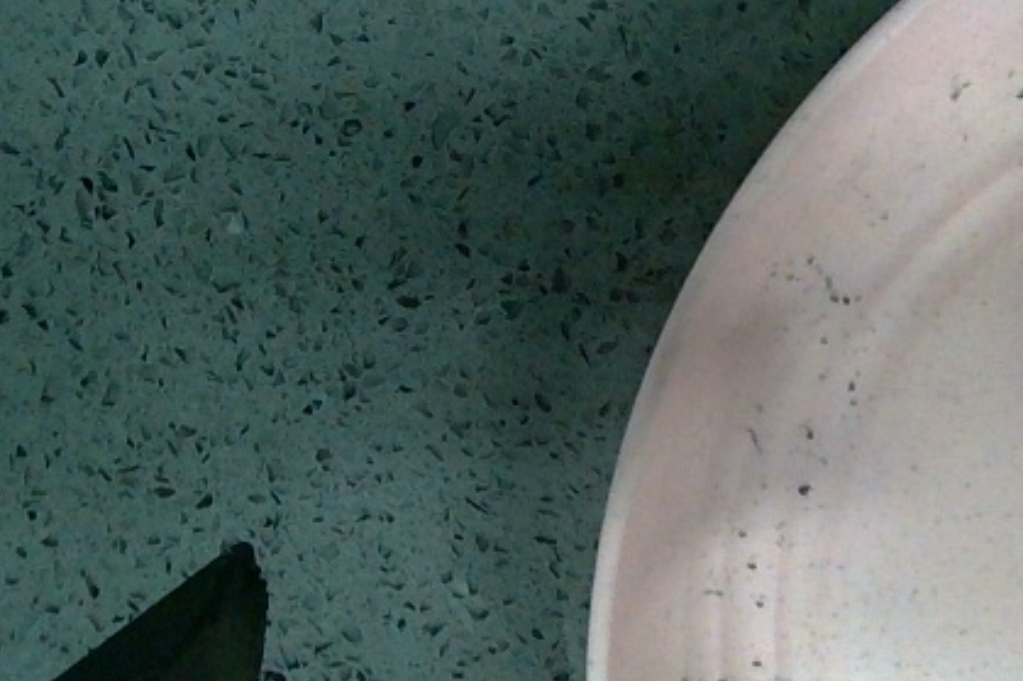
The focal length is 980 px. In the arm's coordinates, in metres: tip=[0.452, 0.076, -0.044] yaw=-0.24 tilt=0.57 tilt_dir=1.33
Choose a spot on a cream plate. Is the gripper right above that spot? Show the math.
Cream plate: at (1019, 313)
Spot straight below the gripper: (645, 557)
Error right in the image: about 0.057 m
Error up in the image: about 0.035 m
Image right, in the arm's axes = (cos(yaw), sin(yaw)) = (cos(-0.24), sin(-0.24)) = (0.971, -0.238)
Image up, in the arm's axes = (-sin(yaw), cos(yaw)) = (0.238, 0.971)
Move = error right * image right + error up * image up = 0.057 * (0.971, -0.238) + 0.035 * (0.238, 0.971) = (0.064, 0.020) m
Target = tip + move = (0.452, 0.076) + (0.064, 0.020) = (0.516, 0.096) m
Distance to move = sqrt(0.064^2 + 0.020^2) = 0.067 m
Lined up (within 0.02 m)? 0.067 >= 0.02, so no
